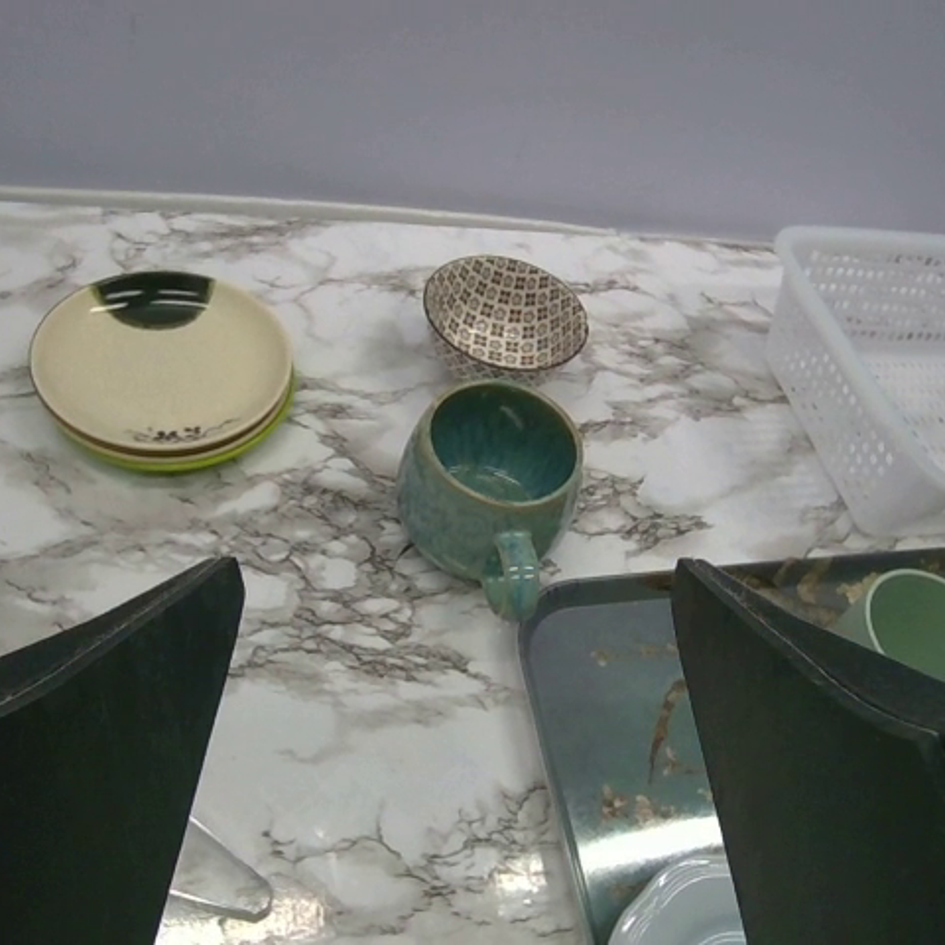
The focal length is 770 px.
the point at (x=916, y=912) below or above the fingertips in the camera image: below
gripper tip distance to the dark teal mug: 34.6 cm
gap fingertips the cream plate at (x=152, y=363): 41.1 cm
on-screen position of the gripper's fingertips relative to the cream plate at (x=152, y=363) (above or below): below
